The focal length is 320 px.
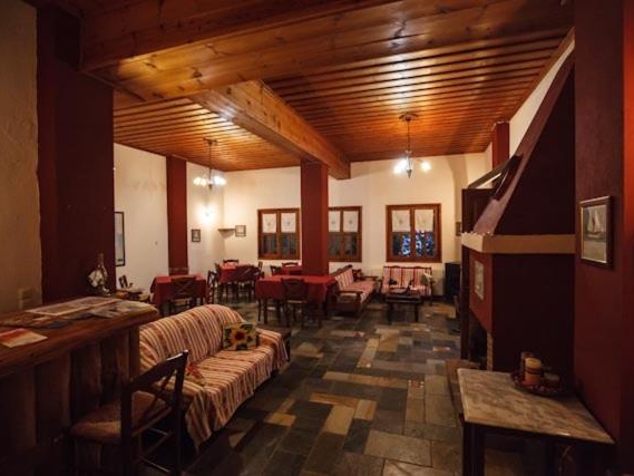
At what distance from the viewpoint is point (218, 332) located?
3.37m

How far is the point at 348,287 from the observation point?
679 cm

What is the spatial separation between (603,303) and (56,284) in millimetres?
3170

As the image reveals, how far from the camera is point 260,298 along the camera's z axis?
5.71 meters

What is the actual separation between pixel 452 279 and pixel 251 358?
17.6 feet

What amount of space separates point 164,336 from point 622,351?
299 centimetres

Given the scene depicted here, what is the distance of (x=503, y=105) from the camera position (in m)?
4.24

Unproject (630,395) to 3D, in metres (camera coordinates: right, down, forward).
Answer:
(1.31, 0.66, 1.29)

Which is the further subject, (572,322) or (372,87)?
(372,87)

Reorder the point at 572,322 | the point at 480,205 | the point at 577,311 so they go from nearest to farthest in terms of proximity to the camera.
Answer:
1. the point at 577,311
2. the point at 572,322
3. the point at 480,205

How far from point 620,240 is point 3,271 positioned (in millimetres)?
3353

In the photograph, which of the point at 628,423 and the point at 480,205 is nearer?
the point at 628,423

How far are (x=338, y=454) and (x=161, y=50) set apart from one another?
3.06 m

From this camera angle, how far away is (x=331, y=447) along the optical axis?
94.0 inches

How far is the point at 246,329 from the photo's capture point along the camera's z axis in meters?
3.40

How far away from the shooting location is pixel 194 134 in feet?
18.6

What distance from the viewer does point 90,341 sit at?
1.65 meters

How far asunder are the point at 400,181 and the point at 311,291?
12.5 feet

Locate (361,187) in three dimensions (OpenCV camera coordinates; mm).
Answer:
(1143, -1273, 8039)

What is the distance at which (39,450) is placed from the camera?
1580mm

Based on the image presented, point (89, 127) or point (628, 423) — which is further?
point (89, 127)

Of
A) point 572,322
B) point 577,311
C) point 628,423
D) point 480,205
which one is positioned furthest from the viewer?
point 480,205

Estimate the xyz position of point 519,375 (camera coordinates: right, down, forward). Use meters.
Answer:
(1.20, 0.81, 1.84)
